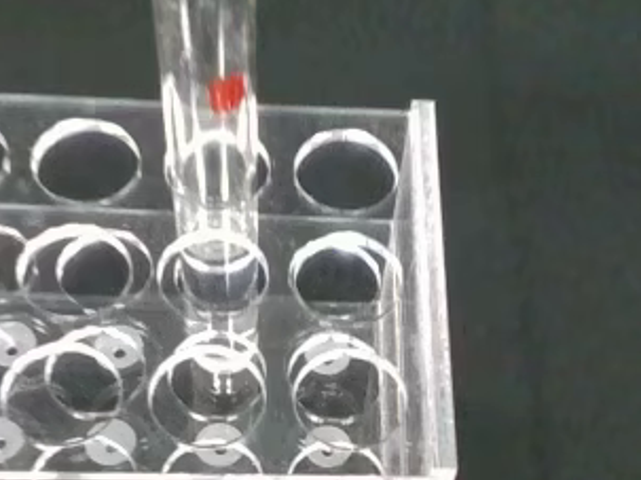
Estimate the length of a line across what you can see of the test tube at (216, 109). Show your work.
Actual size ≈ 1.5 cm
Edge pixels: (164, 110), (255, 109)
Size in pixels = sqrt((255 - 164)^2 + (110 - 109)^2) = 91 px
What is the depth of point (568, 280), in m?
0.324
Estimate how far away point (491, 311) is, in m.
0.317
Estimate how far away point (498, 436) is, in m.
0.300
